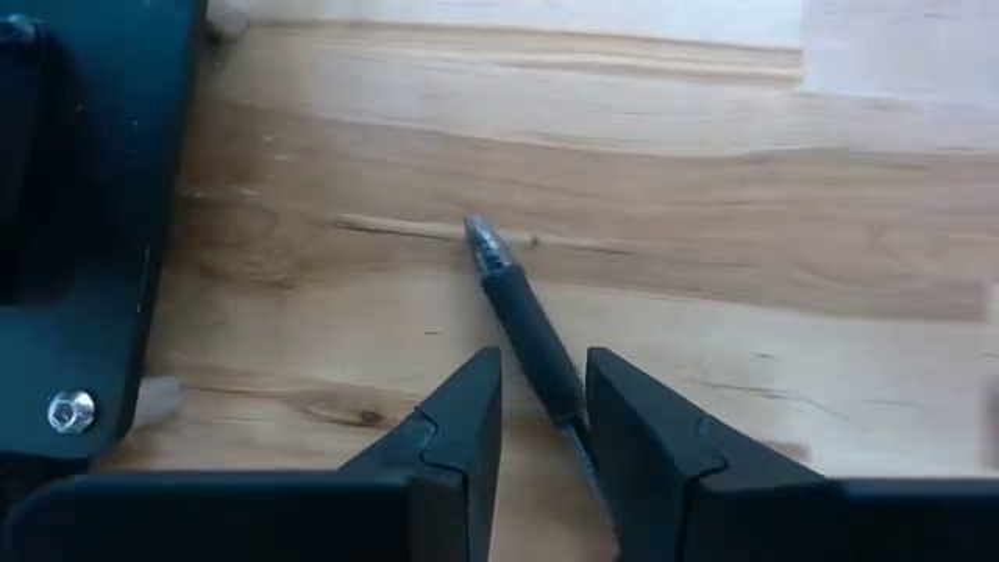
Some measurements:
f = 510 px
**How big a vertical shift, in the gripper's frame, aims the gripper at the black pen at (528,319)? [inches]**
0.3 inches up

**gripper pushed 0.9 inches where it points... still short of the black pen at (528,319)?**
no

